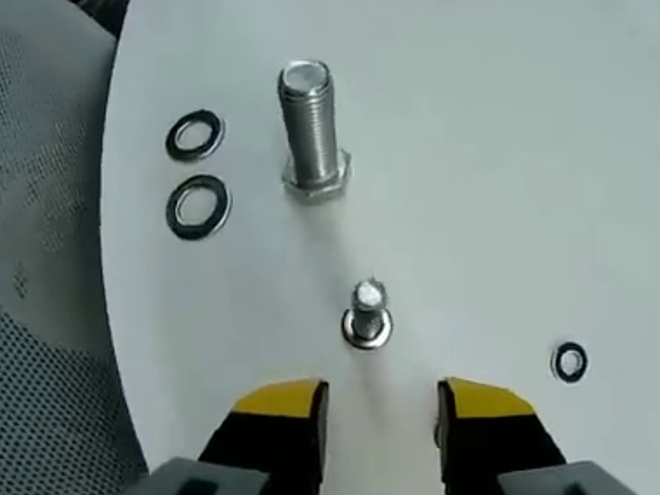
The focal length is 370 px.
From the viewpoint, the spot at 327,294 is farther than the spot at 353,455 by approximately 1.0 inches.
The nearer to the camera, of the spot at 138,30 and the spot at 584,171, is the spot at 584,171.
Judging by eye, the spot at 82,165 is 8.1 inches from the camera.
